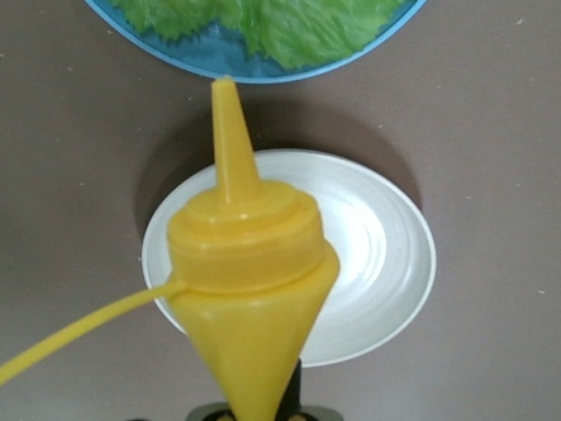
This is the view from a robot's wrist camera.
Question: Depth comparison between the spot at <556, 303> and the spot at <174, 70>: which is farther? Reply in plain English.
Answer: Looks like the spot at <556, 303>.

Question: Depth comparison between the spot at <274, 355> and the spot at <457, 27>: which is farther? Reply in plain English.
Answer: Looks like the spot at <457, 27>.

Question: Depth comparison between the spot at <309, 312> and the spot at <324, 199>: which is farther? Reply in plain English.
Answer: Looks like the spot at <324, 199>.

